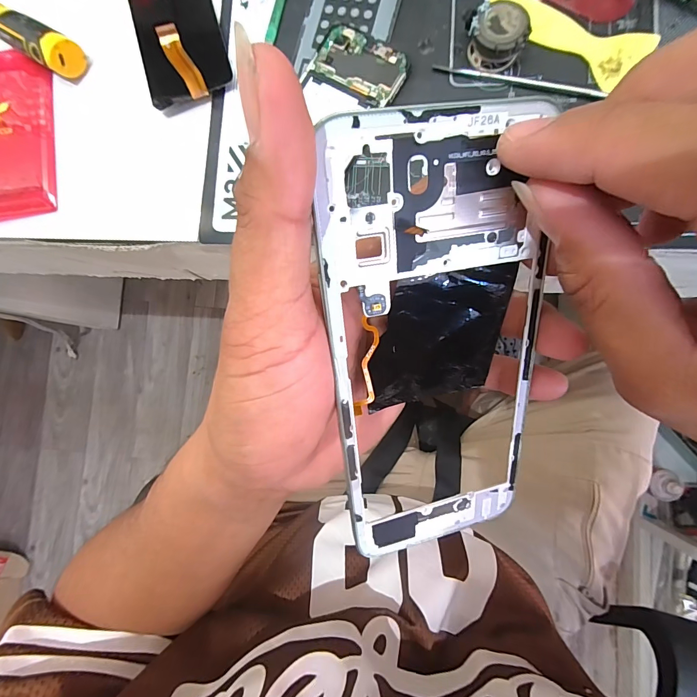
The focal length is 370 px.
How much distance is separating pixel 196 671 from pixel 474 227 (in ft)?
0.883

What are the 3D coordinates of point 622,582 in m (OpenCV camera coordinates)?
(0.690, 0.588, 0.923)

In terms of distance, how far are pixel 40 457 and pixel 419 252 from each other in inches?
58.25

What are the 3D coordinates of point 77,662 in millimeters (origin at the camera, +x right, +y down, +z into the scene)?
(-149, 172, 201)

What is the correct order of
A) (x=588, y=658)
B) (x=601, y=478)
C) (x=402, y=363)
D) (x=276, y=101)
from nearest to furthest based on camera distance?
(x=276, y=101)
(x=402, y=363)
(x=601, y=478)
(x=588, y=658)

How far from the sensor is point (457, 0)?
28.5 centimetres

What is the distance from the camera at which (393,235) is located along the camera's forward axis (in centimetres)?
10.8

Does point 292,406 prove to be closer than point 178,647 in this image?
Yes

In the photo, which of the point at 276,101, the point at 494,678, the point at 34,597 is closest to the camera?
the point at 276,101

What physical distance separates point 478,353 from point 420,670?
216mm

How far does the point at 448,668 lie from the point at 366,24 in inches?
18.39

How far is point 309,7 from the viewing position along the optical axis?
299 mm

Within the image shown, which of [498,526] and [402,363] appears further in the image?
[498,526]

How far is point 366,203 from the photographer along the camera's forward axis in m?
0.103

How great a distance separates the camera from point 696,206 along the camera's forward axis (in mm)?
69

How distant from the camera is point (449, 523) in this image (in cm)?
16.7

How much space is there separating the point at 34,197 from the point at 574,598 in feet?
2.105

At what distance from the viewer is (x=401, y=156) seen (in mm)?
100

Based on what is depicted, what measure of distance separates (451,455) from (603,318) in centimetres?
39.1

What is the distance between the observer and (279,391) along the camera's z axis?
0.106 m

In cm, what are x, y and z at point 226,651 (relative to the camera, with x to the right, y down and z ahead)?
(-7.5, 18.5, 22.5)

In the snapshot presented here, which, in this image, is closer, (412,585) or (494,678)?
(494,678)

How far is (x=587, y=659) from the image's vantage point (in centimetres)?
91.0
